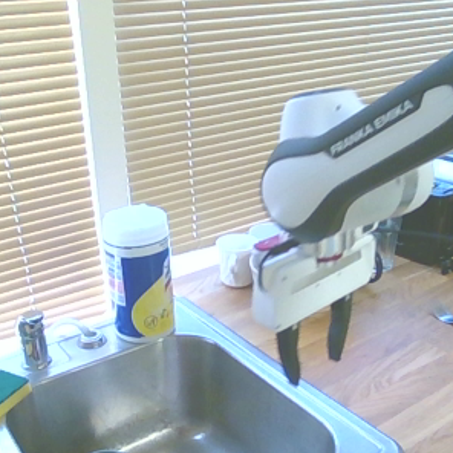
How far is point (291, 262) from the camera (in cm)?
67.3
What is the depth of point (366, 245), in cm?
75.4
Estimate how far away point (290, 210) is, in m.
0.547
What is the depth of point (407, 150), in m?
0.453
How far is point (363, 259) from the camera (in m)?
0.762
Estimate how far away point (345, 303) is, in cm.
77.1
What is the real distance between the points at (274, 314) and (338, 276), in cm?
11.7
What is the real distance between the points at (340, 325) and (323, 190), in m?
0.308
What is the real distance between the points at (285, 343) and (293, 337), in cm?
1.3
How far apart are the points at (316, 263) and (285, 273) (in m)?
0.051
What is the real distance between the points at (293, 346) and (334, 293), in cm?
8.5
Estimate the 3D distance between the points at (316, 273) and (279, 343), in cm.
9.8
